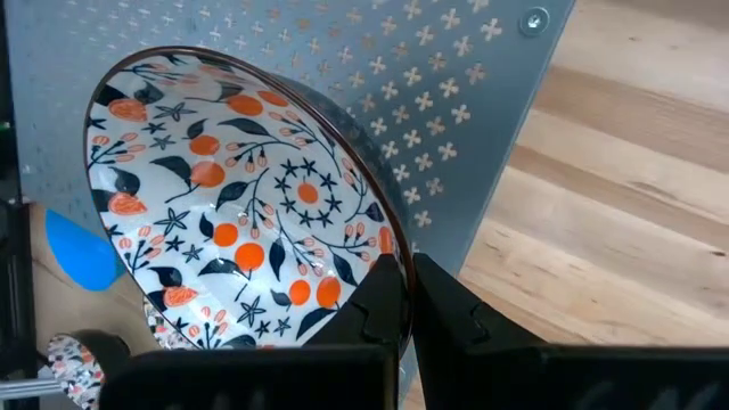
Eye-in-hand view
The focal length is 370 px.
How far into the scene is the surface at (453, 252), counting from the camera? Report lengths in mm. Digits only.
164
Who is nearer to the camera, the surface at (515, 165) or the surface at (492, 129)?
surface at (492, 129)
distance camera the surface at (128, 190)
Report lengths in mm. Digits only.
149
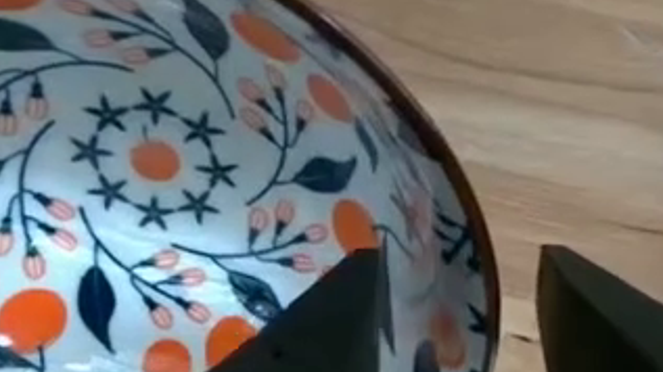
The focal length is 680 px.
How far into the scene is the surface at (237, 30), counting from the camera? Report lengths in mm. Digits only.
114
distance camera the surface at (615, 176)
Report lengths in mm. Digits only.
137
